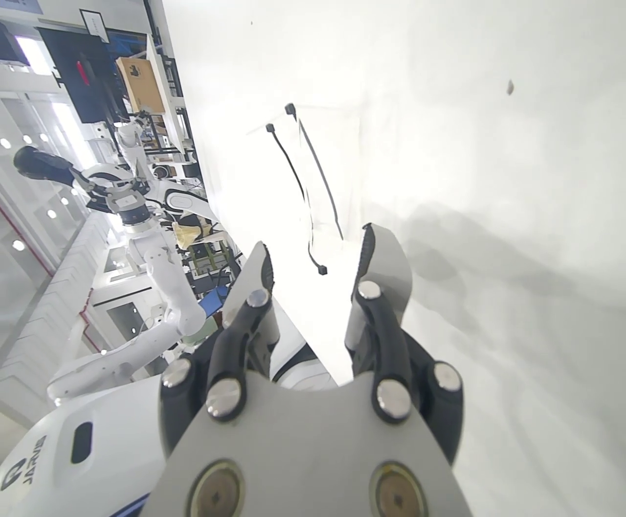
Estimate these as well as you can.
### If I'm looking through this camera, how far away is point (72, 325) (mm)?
3471 millimetres

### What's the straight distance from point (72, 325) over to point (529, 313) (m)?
5.533 metres

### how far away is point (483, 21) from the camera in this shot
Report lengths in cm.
7.2 centimetres

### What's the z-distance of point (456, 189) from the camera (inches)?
3.7 inches

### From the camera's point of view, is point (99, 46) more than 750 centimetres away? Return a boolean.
False

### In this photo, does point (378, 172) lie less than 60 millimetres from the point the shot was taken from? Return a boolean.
False

